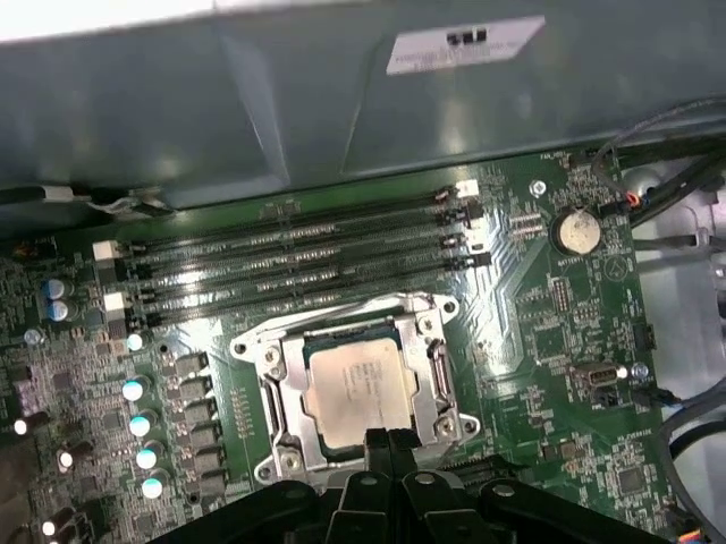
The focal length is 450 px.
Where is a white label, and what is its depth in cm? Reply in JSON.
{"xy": [488, 42], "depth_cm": 9.2}
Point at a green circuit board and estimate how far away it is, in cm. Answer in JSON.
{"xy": [546, 312], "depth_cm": 21.0}
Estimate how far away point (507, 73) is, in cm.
11.1
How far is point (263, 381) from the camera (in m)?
0.19
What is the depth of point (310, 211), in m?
0.20
